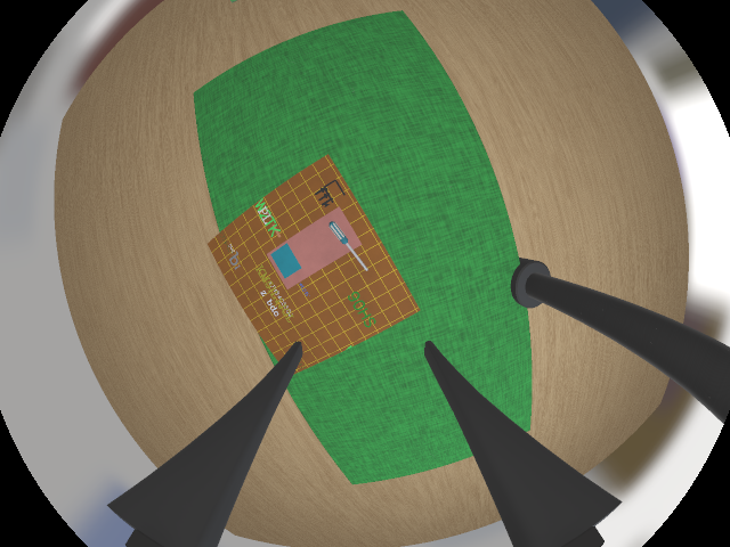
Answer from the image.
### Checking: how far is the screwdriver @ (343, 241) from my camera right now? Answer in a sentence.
The screwdriver @ (343, 241) has a depth from the camera of 379 millimetres.

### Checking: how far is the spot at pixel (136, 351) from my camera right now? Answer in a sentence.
The spot at pixel (136, 351) has a depth from the camera of 1566 millimetres.

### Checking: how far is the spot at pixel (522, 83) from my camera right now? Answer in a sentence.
The spot at pixel (522, 83) has a depth from the camera of 1092 millimetres.

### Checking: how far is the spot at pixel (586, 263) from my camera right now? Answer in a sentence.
The spot at pixel (586, 263) has a depth from the camera of 1277 millimetres.

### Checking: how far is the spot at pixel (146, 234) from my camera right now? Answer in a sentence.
The spot at pixel (146, 234) has a depth from the camera of 1370 millimetres.

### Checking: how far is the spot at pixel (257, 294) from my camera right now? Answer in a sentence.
The spot at pixel (257, 294) has a depth from the camera of 412 millimetres.

